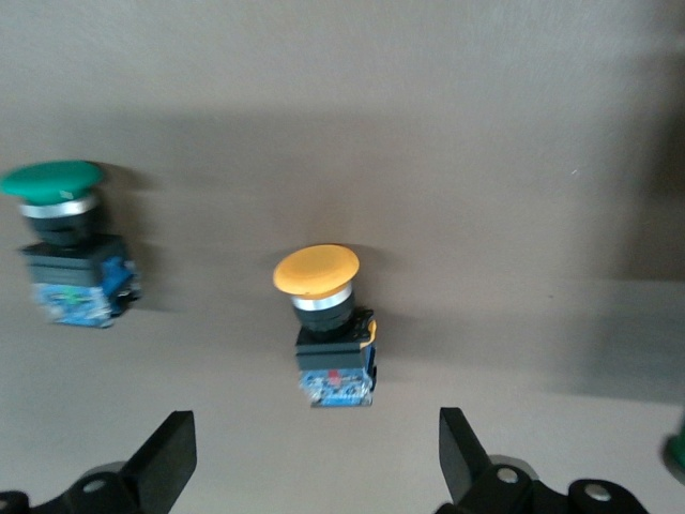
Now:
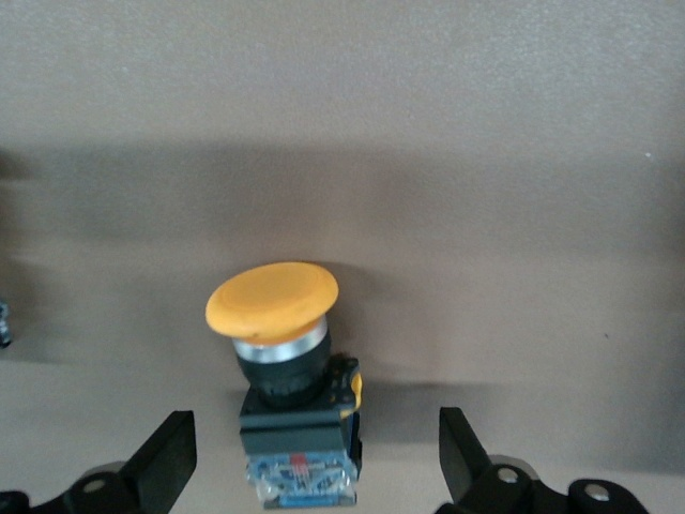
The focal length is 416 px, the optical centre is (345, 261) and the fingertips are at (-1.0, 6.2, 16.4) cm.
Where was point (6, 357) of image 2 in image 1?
[135, 307]
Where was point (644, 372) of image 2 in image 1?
[580, 323]
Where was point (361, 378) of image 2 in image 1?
[375, 323]
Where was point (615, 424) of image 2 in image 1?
[561, 361]
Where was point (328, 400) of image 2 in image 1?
[353, 336]
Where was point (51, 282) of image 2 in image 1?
[167, 256]
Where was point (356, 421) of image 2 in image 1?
[373, 353]
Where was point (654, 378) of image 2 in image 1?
[588, 328]
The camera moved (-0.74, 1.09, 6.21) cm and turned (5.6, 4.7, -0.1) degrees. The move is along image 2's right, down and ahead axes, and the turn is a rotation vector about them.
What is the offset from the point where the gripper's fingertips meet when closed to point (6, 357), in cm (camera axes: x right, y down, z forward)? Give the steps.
In image 1: (135, 307)
Lens distortion: small
Corrected for the turn = (135, 307) rotated by (-5.6, -4.7, 0.1) degrees = (86, 352)
Parallax in x = 86 - 6 = 80 px
Pixels from centre = 86 - 345 = -259 px
Depth = (focal length · move right - pixels from centre · move ahead) / parallax = (416 · (-0.74) - (-259) · 6.21) / 80 = (-307.84 - (-1608.39)) / 80 = 1300.55 / 80 = 16.3 cm
Right of the camera ≈ -13.5 cm
Down from the camera ≈ 3.8 cm
From the fingertips = (right, down, depth) - fingertips = (-13.5, 3.8, 16.3) - (-1.0, 6.2, 16.4) = (-12.5, -2.4, -0.1) cm
Between the fingers? no
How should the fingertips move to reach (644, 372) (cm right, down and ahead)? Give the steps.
In image 1: (580, 323)
Lens distortion: small
Corrected for the turn = (580, 323) rotated by (-5.6, -4.7, 0.1) degrees = (541, 362)
Parallax in x = 541 - 644 = -103 px
Pixels from centre = 541 - 345 = 196 px
Depth = (focal length · move right - pixels from centre · move ahead) / parallax = (416 · (-0.74) - 196 · 6.21) / (-103) = (-307.84 - 1217.16) / (-103) = -1525 / (-103) = 14.8 cm
Right of the camera = (x - centre x) · depth / focal length = (644 - 345) · 14.8 / 416 = 10.6 cm
Down from the camera = (y - centre y) · depth / focal length = (372 - 261) · 14.8 / 416 = 3.9 cm
From the fingertips = (right, down, depth) - fingertips = (10.6, 3.9, 14.8) - (-1.0, 6.2, 16.4) = (11.6, -2.3, -1.6) cm
Between the fingers? no
